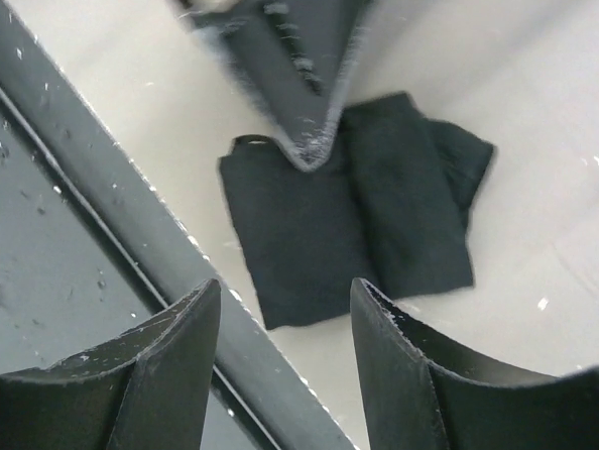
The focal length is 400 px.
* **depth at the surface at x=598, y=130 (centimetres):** 20.1
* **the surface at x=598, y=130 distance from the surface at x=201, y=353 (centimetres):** 21.8
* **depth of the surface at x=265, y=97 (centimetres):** 14.4
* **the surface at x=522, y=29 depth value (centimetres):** 20.1
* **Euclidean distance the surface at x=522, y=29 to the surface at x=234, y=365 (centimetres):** 23.0
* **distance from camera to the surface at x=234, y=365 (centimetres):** 21.2
